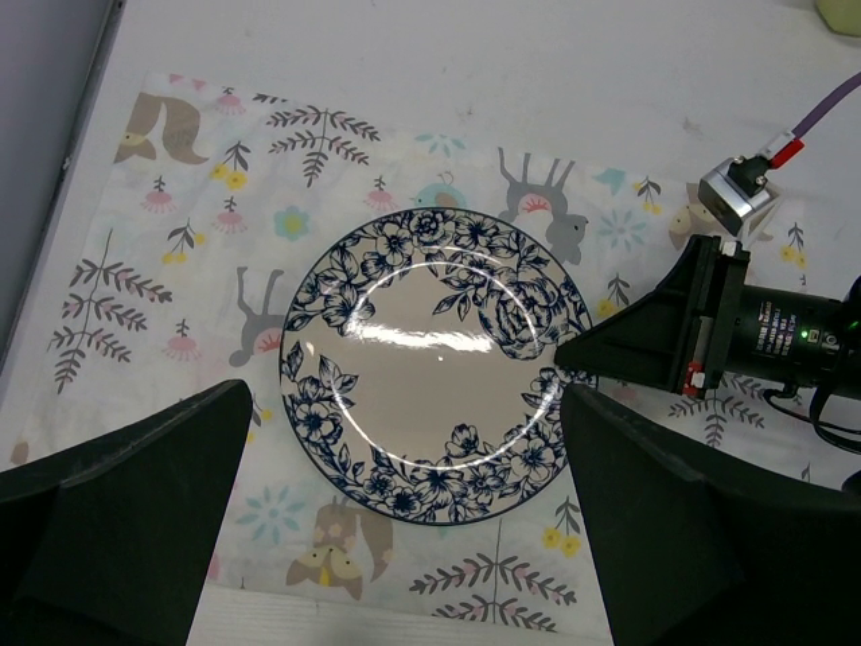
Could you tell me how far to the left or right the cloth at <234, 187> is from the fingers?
13.7 centimetres to the left
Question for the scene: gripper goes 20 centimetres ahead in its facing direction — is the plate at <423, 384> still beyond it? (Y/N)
N
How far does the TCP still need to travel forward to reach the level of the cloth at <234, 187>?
24.7 centimetres
